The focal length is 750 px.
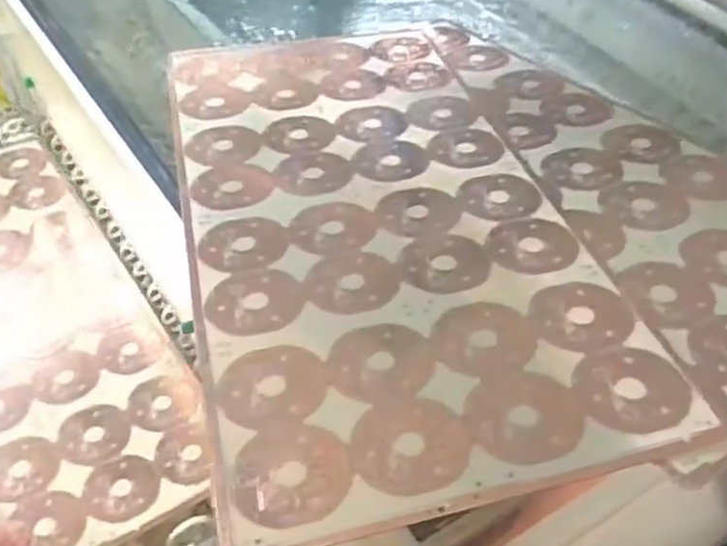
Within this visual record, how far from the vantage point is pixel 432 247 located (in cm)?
47.4

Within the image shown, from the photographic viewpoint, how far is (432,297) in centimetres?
43.8

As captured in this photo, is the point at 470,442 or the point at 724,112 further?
the point at 724,112

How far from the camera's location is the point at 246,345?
1.375 ft

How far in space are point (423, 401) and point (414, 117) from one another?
0.29 metres

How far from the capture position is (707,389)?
0.38 metres

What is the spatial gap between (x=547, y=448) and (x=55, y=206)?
597mm

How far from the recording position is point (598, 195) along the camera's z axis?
509mm

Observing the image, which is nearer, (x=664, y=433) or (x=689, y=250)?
(x=664, y=433)

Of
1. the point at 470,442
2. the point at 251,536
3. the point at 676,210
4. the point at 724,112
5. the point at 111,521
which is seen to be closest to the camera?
the point at 251,536

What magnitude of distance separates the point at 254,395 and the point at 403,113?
0.987 feet

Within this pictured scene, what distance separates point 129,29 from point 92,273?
36.2 cm

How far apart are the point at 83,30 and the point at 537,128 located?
608 millimetres

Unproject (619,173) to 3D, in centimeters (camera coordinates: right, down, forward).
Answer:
(18.2, -7.0, 52.9)

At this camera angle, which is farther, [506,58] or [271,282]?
[506,58]

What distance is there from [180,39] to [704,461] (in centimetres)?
78.1

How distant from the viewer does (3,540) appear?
1.714 feet

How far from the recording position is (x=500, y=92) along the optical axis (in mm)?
625

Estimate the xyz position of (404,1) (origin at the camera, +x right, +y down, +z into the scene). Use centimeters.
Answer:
(4.5, -29.1, 81.5)

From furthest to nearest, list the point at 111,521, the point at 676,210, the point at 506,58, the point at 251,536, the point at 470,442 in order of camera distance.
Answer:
the point at 506,58
the point at 111,521
the point at 676,210
the point at 470,442
the point at 251,536

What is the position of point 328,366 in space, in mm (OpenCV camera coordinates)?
(-18, 51, 402)

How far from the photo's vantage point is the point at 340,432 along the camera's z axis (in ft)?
1.21

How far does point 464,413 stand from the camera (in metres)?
0.38
